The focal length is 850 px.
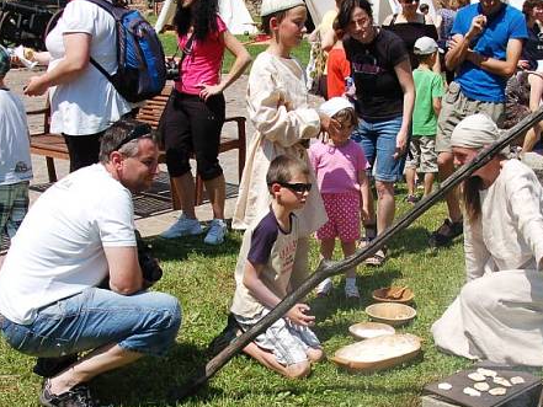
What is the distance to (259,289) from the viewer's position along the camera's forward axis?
4.77 meters

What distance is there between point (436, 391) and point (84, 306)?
179 centimetres

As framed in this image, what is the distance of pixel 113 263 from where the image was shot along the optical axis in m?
4.19

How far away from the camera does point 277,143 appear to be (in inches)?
226

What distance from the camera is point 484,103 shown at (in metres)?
7.14

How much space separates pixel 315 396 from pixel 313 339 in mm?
547

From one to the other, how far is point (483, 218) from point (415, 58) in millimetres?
4822

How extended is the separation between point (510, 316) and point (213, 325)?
191cm

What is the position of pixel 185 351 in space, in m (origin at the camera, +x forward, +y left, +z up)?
(5.18, 0.52, -0.90)

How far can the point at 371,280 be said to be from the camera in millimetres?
6415

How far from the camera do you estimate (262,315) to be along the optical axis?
193 inches

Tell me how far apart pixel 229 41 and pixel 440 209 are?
9.36 ft

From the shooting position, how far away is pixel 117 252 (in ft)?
13.7

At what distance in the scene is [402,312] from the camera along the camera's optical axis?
221 inches

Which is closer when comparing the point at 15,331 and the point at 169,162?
the point at 15,331

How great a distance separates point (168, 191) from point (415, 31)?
3447 millimetres

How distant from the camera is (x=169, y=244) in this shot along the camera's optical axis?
704 centimetres

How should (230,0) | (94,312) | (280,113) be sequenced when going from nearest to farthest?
(94,312) → (280,113) → (230,0)

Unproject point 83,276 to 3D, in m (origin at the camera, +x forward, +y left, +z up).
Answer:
(4.32, 0.94, -0.37)

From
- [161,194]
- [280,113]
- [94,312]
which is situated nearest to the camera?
[94,312]

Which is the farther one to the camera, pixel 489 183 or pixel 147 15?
pixel 147 15

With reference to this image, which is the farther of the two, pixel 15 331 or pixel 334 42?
pixel 334 42

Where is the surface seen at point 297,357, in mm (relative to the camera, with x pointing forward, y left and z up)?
(4850, -148, -882)
